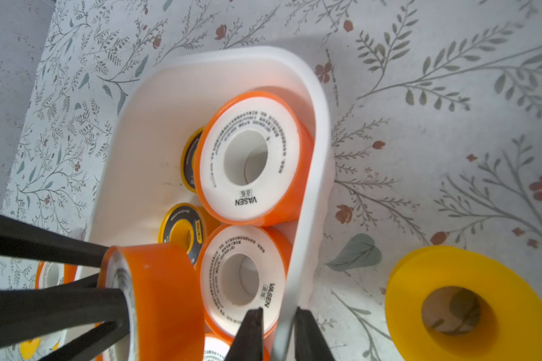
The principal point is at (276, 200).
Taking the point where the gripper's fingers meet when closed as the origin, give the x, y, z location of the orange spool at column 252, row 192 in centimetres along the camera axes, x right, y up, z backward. (-1.4, 5.2, -2.8)
